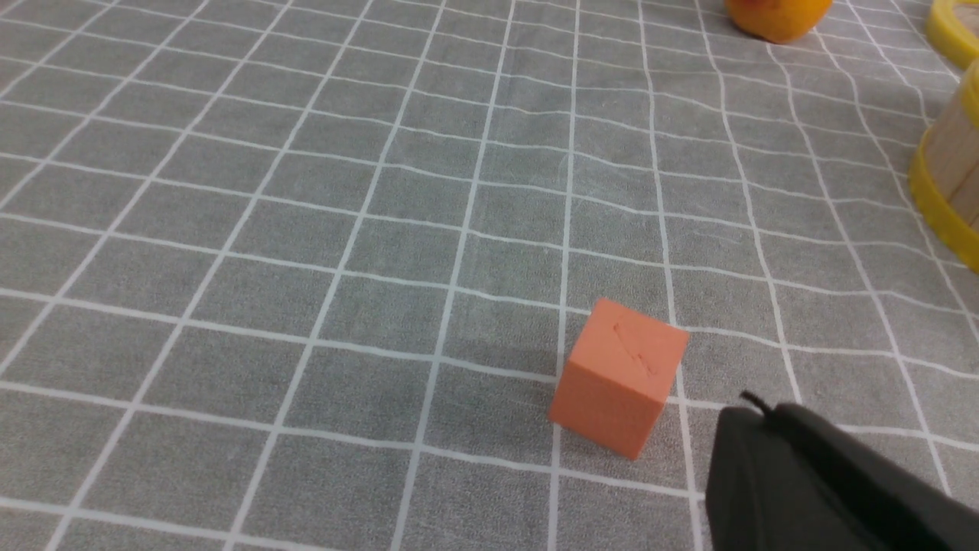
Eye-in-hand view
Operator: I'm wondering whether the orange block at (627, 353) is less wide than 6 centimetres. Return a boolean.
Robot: true
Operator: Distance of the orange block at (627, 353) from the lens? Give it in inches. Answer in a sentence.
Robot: The range from the camera to the orange block at (627, 353) is 8.8 inches.
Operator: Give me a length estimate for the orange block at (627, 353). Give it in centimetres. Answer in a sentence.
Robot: Based on the photo, the length of the orange block at (627, 353) is estimated at 4.6 centimetres.
